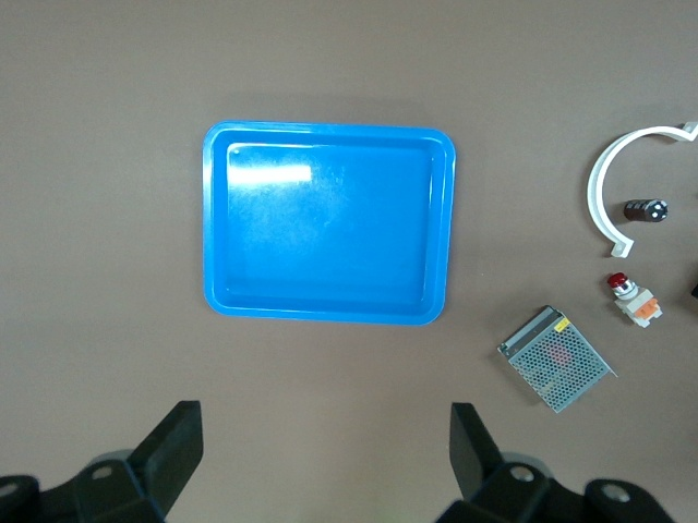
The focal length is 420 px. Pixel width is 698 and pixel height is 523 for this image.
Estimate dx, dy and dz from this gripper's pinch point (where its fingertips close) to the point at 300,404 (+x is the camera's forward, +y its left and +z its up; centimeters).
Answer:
(47.6, 6.9, -14.8)

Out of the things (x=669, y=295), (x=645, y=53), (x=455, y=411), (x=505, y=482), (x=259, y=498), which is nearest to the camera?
(x=505, y=482)

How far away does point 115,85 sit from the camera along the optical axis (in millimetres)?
573

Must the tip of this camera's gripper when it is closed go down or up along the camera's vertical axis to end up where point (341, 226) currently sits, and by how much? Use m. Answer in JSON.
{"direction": "up", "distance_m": 0.119}

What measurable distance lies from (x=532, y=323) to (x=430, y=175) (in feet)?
0.843

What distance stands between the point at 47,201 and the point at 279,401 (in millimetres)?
444

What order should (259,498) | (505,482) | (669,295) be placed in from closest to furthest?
(505,482)
(669,295)
(259,498)

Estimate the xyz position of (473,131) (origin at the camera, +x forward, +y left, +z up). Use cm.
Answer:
(57.6, -16.6, 18.5)

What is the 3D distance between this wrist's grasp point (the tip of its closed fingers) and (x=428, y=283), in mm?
450

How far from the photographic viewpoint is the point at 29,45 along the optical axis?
0.567 meters

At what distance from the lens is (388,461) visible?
0.652 meters

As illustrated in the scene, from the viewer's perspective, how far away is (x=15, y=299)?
0.621m

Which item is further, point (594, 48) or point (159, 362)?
point (159, 362)

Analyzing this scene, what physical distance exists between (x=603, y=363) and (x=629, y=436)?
156mm

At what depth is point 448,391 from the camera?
0.633 m

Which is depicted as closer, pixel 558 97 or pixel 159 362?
pixel 558 97

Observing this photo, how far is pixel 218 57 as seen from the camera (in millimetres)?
566

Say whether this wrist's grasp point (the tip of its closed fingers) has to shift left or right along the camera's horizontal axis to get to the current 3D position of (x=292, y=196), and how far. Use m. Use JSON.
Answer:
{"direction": "left", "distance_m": 0.073}

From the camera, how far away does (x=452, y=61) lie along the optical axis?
56.3cm

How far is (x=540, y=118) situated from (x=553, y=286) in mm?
236

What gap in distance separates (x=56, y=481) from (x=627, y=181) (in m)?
0.972

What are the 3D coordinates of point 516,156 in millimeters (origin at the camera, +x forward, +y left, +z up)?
(581, -226, 152)

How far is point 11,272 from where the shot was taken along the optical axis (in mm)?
615

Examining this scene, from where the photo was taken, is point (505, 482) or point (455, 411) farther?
point (455, 411)

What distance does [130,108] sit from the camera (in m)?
0.578

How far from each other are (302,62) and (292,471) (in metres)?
0.602

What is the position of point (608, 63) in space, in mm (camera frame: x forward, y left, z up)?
(560, -342, 271)
